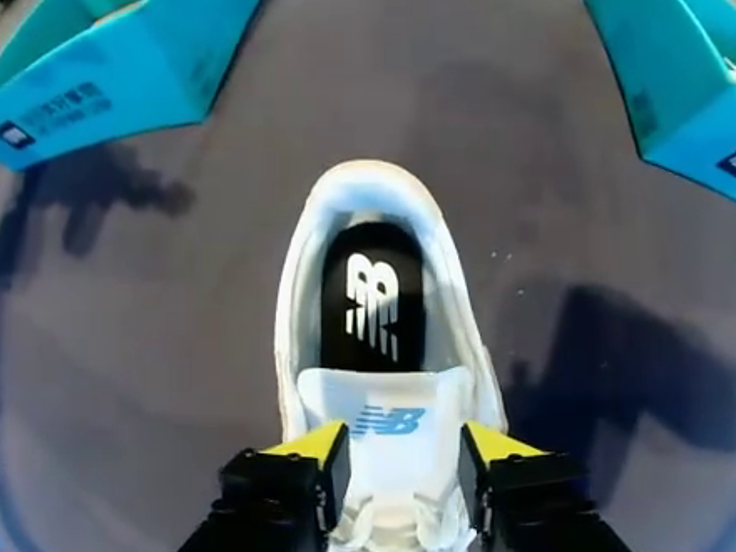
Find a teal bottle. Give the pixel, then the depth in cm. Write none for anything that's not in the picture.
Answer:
none
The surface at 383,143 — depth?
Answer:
about 25.9 centimetres
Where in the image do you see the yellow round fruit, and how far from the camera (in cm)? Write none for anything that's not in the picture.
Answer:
none
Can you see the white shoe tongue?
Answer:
yes
